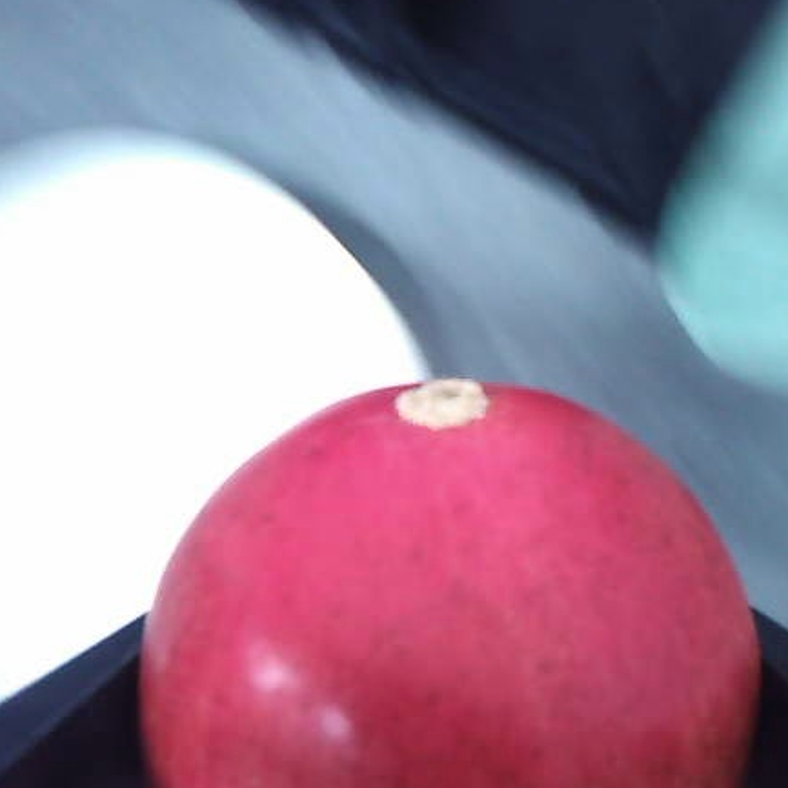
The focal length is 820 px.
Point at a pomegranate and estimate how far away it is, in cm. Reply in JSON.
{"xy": [450, 634], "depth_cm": 7.3}
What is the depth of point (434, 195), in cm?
27.8
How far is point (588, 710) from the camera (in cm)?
7.2
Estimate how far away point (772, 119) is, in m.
0.23
